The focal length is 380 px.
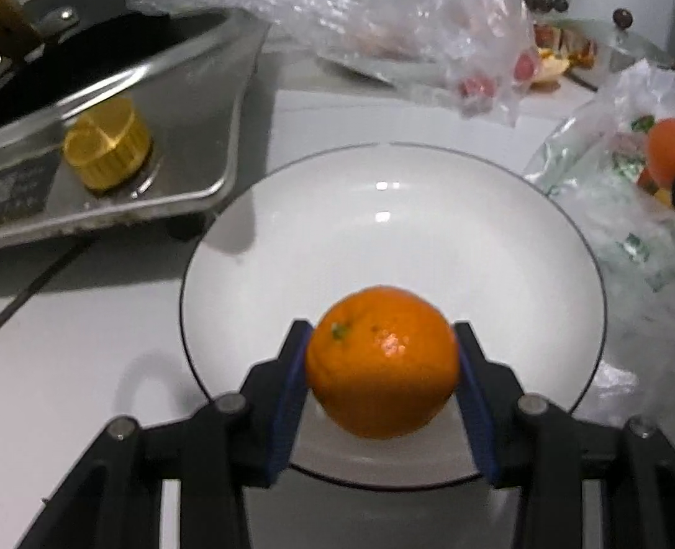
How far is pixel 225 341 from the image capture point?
0.146 metres

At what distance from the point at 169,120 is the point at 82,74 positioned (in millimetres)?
128

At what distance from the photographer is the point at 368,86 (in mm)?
341

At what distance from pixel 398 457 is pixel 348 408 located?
34 mm

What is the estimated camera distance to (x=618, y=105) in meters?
0.178

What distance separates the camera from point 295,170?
198 mm

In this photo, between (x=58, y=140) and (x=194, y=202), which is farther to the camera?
(x=58, y=140)

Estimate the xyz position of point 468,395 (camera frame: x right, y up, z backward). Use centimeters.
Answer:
(3.3, -3.2, -9.1)

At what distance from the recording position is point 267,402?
8.3 cm

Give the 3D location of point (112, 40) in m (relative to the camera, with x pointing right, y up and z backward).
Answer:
(-0.193, 0.182, -0.228)

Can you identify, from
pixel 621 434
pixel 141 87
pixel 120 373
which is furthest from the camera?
pixel 141 87

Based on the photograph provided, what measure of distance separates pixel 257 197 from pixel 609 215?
0.215m

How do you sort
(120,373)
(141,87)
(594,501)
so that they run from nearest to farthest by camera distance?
(594,501), (120,373), (141,87)

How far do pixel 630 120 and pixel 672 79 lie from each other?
0.212 feet

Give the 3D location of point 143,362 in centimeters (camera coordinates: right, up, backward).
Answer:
(-9.3, -4.3, -16.1)

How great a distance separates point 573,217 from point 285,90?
0.296 metres

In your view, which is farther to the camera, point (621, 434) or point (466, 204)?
point (466, 204)

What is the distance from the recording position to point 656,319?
14.4cm

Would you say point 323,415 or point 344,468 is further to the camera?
point 323,415

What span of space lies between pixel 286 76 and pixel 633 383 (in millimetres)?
420

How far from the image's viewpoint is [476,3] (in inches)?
9.96

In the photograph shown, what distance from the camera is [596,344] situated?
0.374ft

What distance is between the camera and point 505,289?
16.4cm
